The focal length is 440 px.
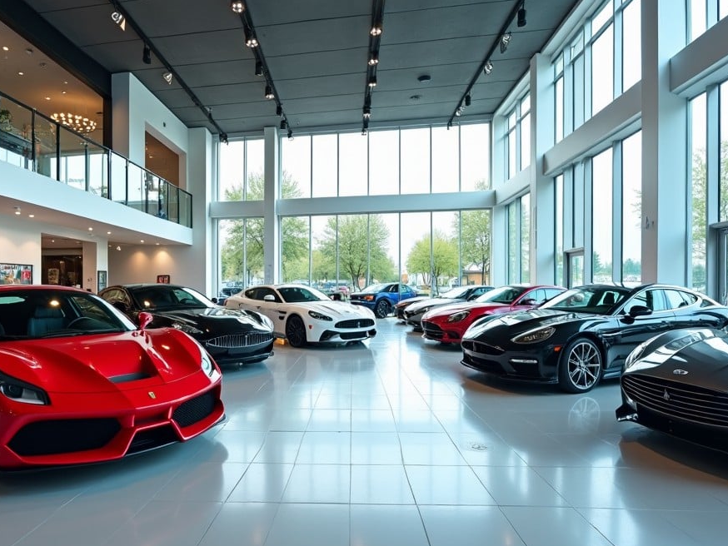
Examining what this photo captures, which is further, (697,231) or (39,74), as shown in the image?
(39,74)

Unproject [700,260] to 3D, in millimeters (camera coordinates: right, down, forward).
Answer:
(6120, -243, 8314)

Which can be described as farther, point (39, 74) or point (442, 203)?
point (442, 203)

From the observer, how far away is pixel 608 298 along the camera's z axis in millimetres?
5742

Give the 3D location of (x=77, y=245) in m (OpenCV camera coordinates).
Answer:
(-10.66, -1.04, 15.60)

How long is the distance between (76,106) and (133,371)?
592 inches

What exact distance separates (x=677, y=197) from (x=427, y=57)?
7.57m

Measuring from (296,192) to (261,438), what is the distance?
16345mm

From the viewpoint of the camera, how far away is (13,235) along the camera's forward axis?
9.62 meters

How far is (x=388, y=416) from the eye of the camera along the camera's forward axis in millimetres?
4124

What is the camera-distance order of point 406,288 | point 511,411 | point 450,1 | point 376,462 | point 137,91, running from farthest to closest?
1. point 406,288
2. point 137,91
3. point 450,1
4. point 511,411
5. point 376,462

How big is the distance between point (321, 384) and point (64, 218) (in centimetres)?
783

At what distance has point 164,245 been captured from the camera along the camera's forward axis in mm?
16682

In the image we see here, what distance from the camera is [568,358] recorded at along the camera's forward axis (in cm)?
499

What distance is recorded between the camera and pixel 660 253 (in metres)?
8.38

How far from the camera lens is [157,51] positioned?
37.6 feet

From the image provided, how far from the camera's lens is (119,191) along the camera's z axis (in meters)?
11.0

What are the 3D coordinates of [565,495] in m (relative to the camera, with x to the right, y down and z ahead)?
(1.16, 1.29, 2.63)

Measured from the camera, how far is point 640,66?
9.51 metres

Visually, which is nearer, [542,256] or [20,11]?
[20,11]

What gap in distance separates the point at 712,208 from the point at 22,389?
1004 centimetres

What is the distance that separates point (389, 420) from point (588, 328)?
8.70 ft

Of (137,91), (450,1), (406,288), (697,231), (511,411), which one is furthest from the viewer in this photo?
(406,288)
